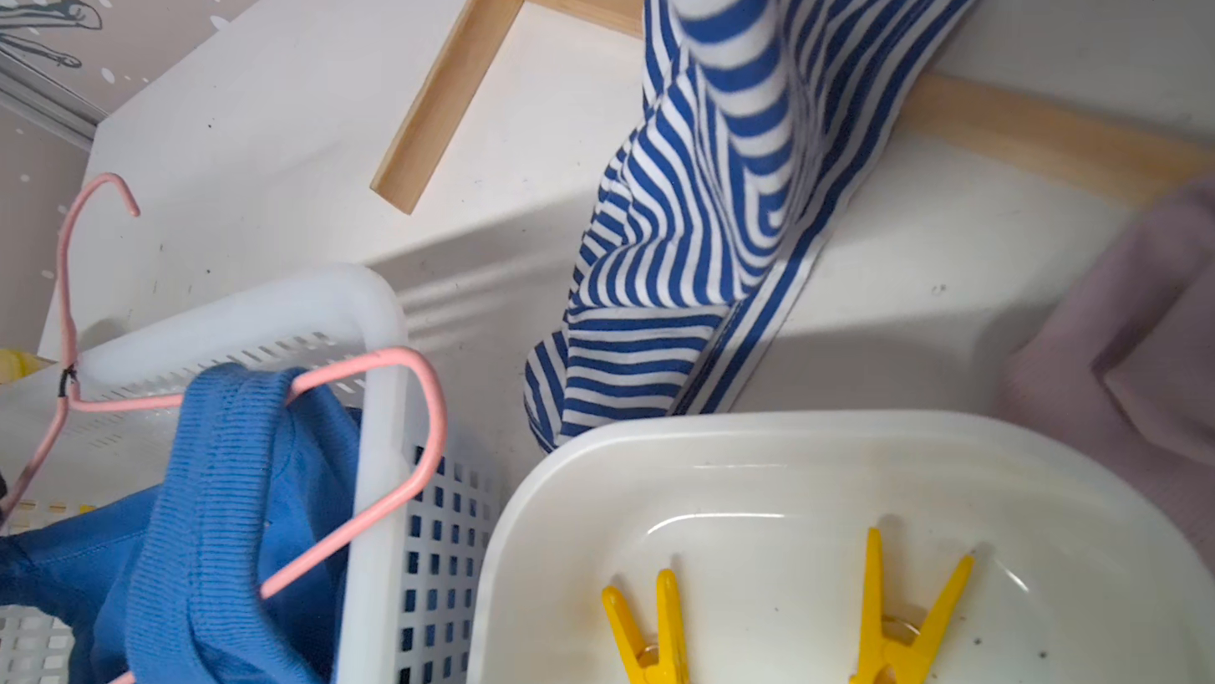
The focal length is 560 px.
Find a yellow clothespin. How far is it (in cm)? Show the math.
Pixel: (654, 664)
Endpoints: (628, 676), (686, 659)
Span in pixels = √((686 − 628)² + (676 − 659)²) = 60 px
Actual span ≈ 2.1 cm
Depth = focal length × actual span ÷ span in pixels = 560 × 2.1 ÷ 60 = 19.6 cm
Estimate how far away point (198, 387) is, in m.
0.174
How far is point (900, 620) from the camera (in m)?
0.168
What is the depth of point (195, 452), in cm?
16.8
